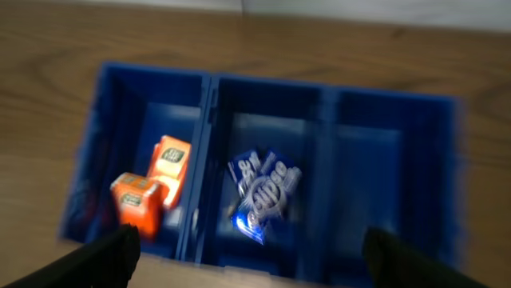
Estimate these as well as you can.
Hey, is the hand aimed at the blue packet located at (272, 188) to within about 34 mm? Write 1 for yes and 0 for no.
0

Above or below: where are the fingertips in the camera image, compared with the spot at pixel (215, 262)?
In the camera image, the fingertips are above the spot at pixel (215, 262).

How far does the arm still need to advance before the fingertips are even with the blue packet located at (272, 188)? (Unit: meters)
0.119 m along the approach axis.

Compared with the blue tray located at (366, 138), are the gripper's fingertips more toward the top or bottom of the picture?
The gripper's fingertips are closer to the bottom edge than the blue tray located at (366, 138).

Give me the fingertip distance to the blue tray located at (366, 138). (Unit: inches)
The blue tray located at (366, 138) is 8.7 in away.

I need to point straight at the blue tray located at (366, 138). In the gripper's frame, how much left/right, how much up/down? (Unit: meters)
The in-plane displacement from the gripper axis to the blue tray located at (366, 138) amounts to 0.117 m right and 0.052 m down.

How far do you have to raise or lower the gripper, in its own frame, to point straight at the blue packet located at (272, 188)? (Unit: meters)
In gripper coordinates, the vertical correction needed to align with the blue packet located at (272, 188) is 0.073 m down.

